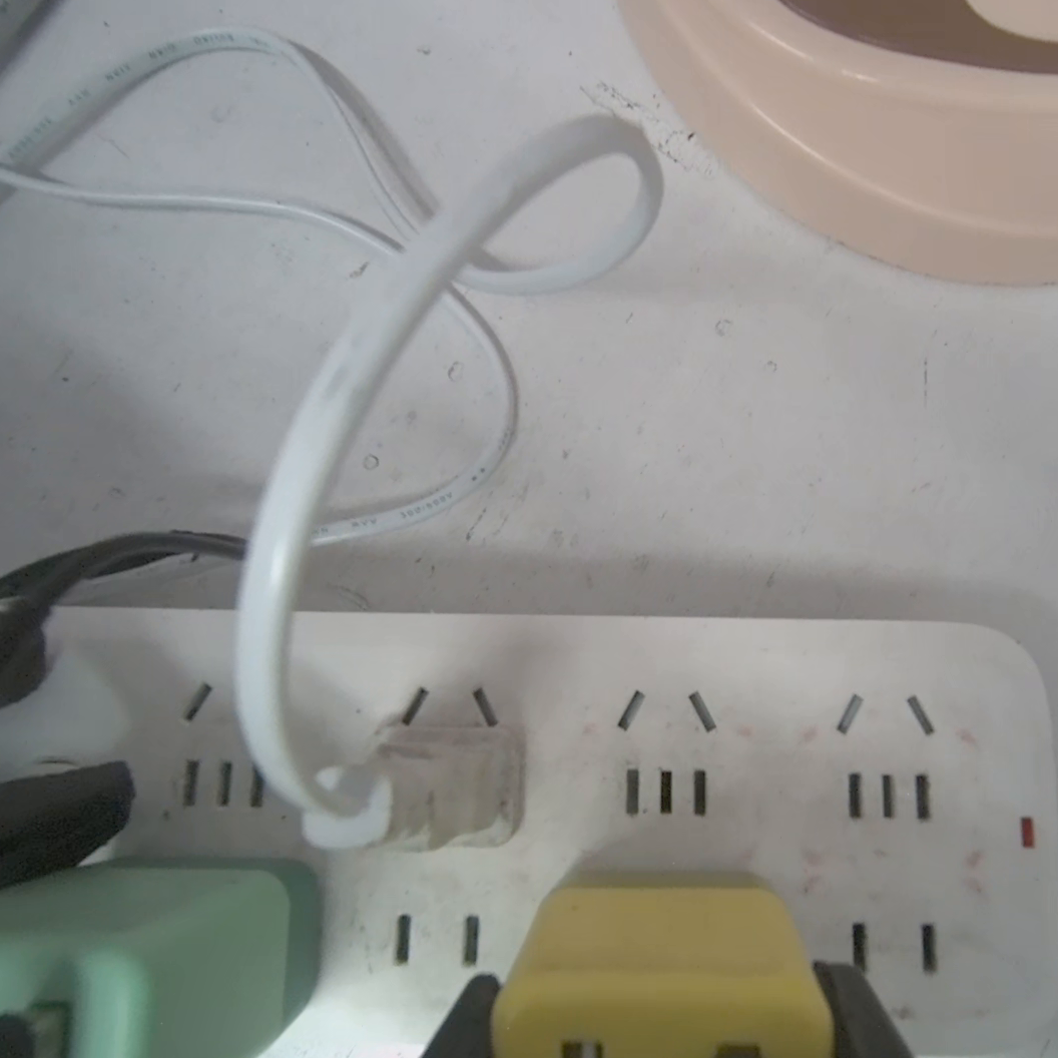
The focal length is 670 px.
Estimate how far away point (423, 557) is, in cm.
16.9
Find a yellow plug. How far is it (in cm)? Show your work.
Location: (663, 970)
Edges: (492, 1030), (832, 1030)
Size in the image = 832 - 492 = 340 px
Physical size ≈ 4.2 cm
Distance from the camera = focal length · physical size / size in the image = 670 · 4.2 / 340 = 8.3 cm
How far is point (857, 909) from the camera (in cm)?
13.3
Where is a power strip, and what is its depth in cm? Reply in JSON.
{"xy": [831, 756], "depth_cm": 13.7}
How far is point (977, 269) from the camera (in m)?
0.172
